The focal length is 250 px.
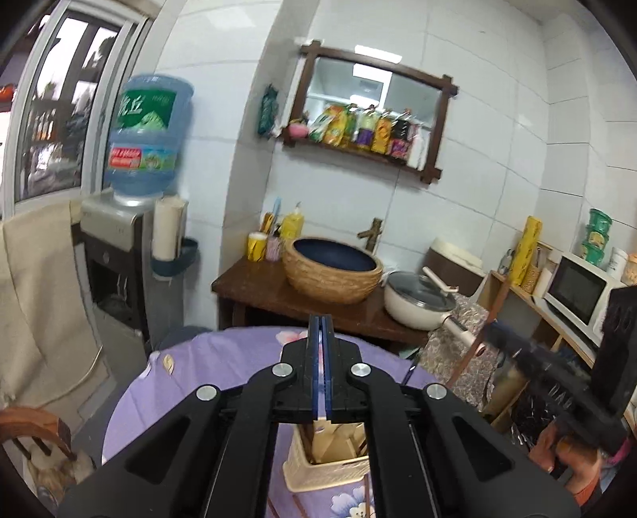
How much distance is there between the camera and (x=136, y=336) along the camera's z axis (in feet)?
2.085

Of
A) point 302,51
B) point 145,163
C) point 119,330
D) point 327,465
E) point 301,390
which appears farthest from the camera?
point 302,51

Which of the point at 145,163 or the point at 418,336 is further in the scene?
the point at 418,336

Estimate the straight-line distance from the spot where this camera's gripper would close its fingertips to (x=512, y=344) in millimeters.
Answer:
152

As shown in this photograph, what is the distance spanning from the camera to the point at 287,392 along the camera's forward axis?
71 mm

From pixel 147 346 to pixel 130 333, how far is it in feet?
0.249

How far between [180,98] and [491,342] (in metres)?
0.869

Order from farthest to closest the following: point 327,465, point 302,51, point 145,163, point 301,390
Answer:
1. point 302,51
2. point 145,163
3. point 327,465
4. point 301,390

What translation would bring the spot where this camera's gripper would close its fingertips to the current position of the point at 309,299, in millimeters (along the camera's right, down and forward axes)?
(-32, 110, 725)

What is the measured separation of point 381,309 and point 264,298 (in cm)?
43.4

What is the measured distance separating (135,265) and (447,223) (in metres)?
1.293

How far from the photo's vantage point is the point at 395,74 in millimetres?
879

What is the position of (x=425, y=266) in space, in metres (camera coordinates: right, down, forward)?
(0.481, 0.038, 1.027)

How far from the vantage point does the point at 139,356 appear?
2.177ft

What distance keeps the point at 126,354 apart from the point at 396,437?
3.413 feet

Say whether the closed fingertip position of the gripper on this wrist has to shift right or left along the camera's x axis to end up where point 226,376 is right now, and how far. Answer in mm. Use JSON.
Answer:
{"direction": "left", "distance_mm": 192}

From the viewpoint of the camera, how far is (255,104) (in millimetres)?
704

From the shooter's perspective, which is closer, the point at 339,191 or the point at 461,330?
the point at 461,330

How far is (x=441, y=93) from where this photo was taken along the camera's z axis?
2.828ft

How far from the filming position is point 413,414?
63mm

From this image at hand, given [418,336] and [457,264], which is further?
[457,264]

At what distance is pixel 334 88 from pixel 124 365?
154.5 cm

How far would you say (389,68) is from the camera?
33.02 inches

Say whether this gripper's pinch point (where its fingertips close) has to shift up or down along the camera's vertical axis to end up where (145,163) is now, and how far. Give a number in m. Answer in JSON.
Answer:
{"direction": "up", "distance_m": 0.307}

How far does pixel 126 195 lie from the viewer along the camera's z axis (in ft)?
1.877

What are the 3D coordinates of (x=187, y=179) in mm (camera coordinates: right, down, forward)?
(-462, -277, 745)

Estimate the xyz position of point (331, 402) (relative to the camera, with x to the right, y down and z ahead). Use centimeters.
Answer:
(0.4, 4.6, 6.8)
